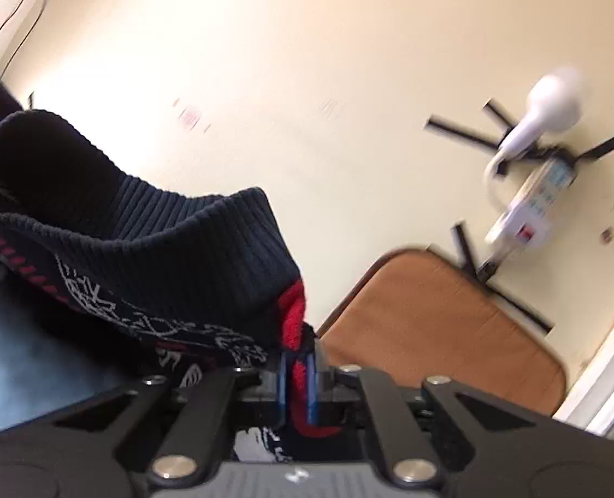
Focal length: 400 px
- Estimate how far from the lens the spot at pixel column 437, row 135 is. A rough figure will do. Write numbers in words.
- Fifty-three centimetres
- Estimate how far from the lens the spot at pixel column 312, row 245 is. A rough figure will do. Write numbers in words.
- Fifty-seven centimetres
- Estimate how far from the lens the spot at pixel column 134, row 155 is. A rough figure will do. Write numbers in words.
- Sixty-two centimetres
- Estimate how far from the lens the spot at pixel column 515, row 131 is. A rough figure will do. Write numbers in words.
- Forty-four centimetres
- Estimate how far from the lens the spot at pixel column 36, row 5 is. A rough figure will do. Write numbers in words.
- Sixty-four centimetres
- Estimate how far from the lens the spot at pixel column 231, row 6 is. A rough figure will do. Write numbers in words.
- Fifty-eight centimetres
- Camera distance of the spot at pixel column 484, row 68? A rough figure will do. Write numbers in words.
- Fifty-one centimetres
